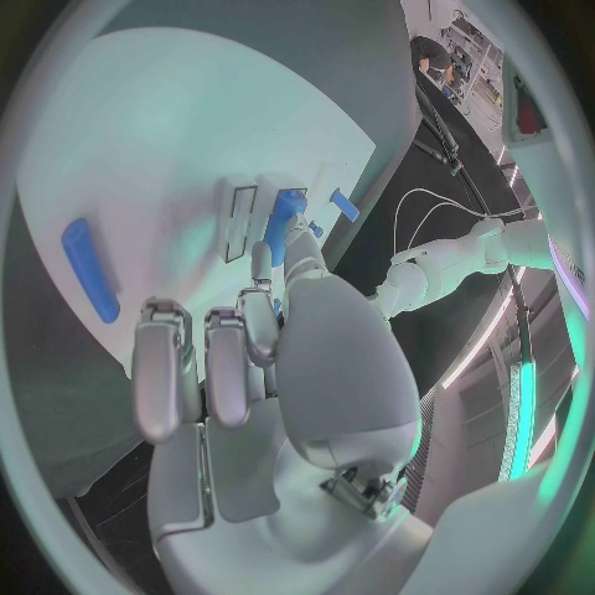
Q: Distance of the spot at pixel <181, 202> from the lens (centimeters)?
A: About 7.9 centimeters.
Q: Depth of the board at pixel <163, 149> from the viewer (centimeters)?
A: About 5.3 centimeters.
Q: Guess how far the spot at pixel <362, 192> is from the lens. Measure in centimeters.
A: About 36.1 centimeters.
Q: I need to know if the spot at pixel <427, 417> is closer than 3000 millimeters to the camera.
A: Yes.
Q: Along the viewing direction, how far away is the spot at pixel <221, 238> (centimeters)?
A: About 12.0 centimeters.
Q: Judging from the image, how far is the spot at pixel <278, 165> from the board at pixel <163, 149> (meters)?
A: About 0.087 meters.
